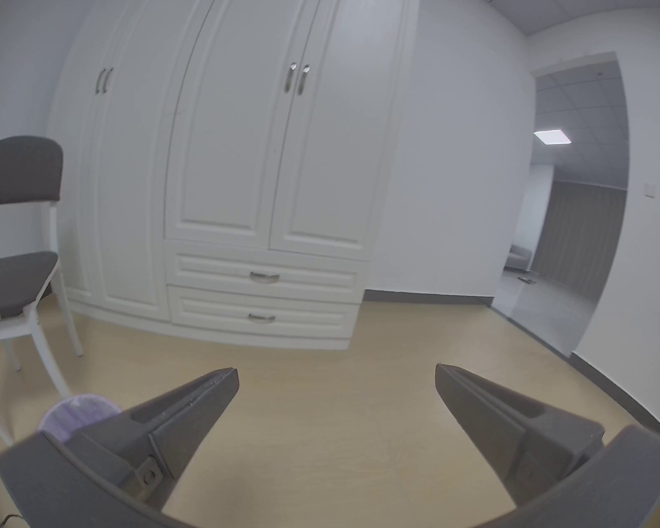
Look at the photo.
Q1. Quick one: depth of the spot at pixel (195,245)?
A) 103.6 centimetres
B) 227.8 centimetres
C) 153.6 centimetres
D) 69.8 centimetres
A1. D) 69.8 centimetres

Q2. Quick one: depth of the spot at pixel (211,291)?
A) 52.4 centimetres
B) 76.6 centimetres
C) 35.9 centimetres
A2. B) 76.6 centimetres

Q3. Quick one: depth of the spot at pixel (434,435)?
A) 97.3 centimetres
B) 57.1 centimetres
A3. B) 57.1 centimetres

